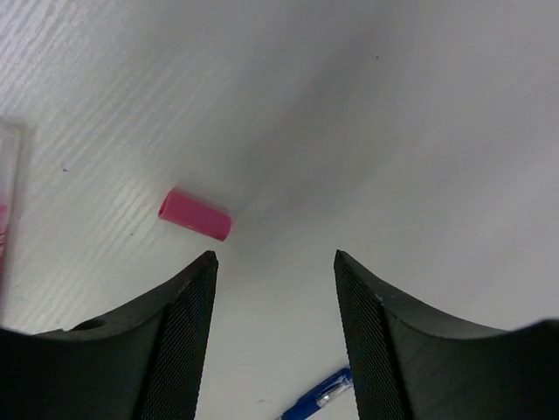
The camera sees the surface at [267, 95] at a depth of 0.140 m.
Subtracting the depth of the surface at [231, 157] from that of the surface at [313, 368] gives 0.087 m.
Depth comparison of the surface at [160, 70] and the surface at [286, 136]: the farther is the surface at [286, 136].
